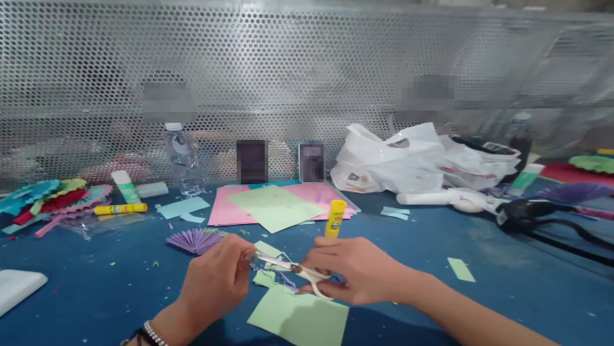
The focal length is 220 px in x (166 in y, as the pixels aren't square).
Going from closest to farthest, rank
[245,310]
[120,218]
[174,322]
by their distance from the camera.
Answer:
[174,322] < [245,310] < [120,218]

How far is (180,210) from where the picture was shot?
46.7 centimetres

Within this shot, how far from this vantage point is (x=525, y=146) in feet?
2.468

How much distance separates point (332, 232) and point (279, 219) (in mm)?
114

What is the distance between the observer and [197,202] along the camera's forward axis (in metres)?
0.521

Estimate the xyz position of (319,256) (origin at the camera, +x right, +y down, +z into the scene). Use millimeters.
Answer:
(13, 119, 232)

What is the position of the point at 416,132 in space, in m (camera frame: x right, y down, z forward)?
(0.232, -0.112, 0.560)

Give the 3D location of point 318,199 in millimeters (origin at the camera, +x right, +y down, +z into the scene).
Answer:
(26, 88, 565)

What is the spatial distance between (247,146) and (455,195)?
0.530 metres

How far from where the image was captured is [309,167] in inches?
25.87

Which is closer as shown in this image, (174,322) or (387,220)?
(174,322)

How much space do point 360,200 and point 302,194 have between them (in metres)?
0.146

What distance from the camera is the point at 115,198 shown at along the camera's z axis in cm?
48.7

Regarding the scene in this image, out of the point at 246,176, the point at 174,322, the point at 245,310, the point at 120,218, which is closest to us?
the point at 174,322

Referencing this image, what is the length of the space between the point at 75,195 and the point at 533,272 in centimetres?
88.5

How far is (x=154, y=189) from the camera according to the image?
20.58 inches

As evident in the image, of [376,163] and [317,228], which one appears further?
[376,163]

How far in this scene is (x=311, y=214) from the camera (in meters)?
0.487

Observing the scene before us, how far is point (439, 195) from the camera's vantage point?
0.587 metres

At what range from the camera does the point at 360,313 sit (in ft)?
0.862

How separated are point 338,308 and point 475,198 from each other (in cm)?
51.5

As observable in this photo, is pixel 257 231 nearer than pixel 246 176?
Yes

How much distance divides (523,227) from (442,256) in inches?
7.95
